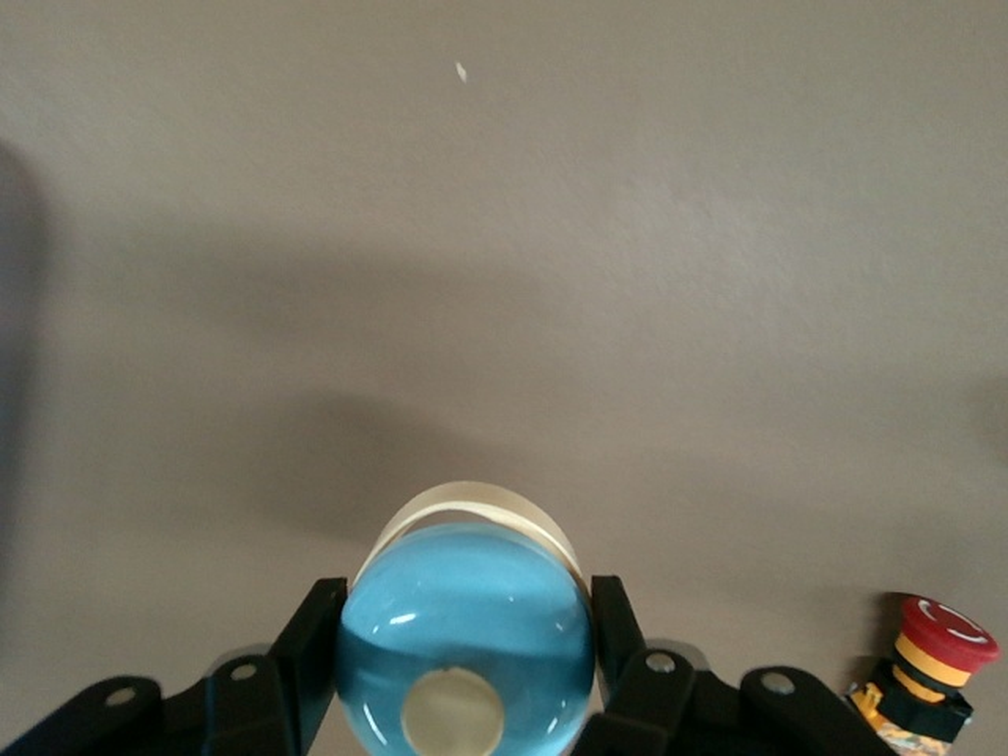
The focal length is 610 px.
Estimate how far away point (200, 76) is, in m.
0.245
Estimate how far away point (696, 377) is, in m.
0.272
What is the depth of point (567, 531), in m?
0.285
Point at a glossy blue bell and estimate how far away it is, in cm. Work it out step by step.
Location: (465, 640)
Opposite edges: (342, 618), (591, 618)
Span in pixels = 591 − 342 = 249 px
Actual span ≈ 5.4 cm
Depth = focal length × actual span / span in pixels = 610 × 5.4 / 249 = 13.2 cm
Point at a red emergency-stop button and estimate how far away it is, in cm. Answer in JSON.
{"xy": [942, 640], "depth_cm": 26.8}
